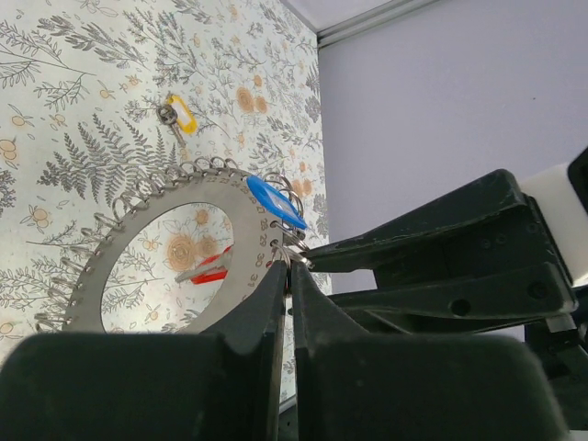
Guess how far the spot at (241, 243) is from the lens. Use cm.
18.6 cm.
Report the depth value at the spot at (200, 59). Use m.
0.479 m.
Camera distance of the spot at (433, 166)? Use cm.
70.5 cm.
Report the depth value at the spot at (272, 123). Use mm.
606 mm.
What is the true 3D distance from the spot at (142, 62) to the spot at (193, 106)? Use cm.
7.8 cm.
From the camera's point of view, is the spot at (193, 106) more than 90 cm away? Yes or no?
No.
